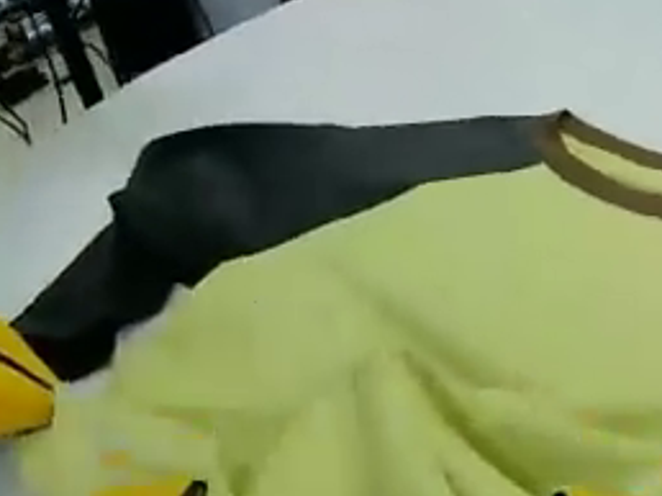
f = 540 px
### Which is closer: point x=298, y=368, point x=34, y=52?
Point x=298, y=368.

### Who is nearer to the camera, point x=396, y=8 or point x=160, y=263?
Point x=160, y=263.

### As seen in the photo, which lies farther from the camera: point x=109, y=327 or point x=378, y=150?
Point x=378, y=150.

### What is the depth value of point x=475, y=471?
16.2 centimetres.

